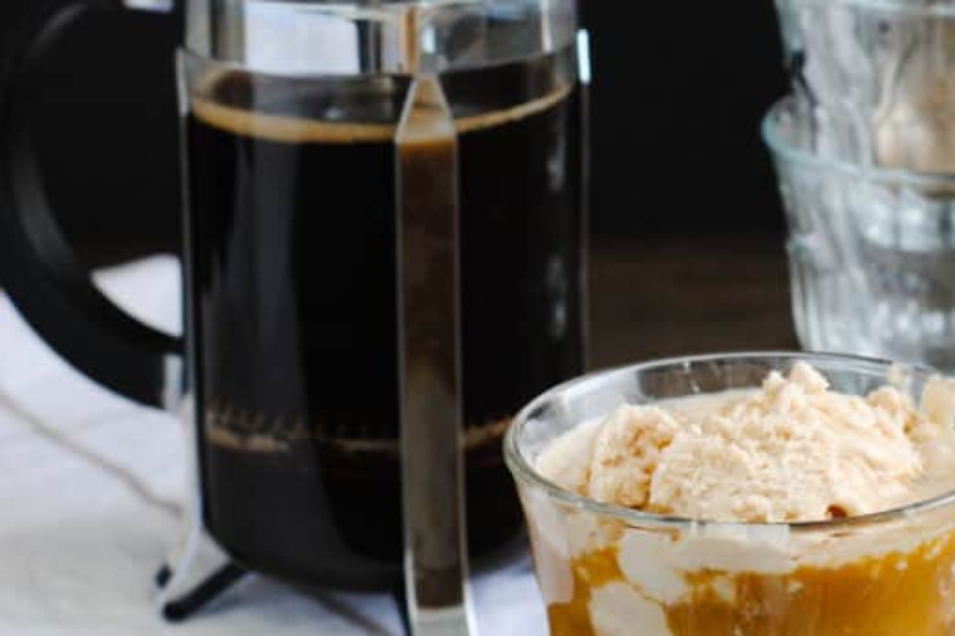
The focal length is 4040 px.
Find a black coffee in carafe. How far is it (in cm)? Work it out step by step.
Position in the image: (341, 304)
Edge pixels: (278, 571), (454, 77)
Size in the image = √((454 − 278)² + (571 − 77)²) = 524 px
Physical size ≈ 9.9 cm
Depth = focal length × physical size / size in the image = 4040 × 9.9 / 524 = 76.3 cm
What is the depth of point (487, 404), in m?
0.77
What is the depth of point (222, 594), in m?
0.79
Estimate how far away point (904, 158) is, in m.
0.81
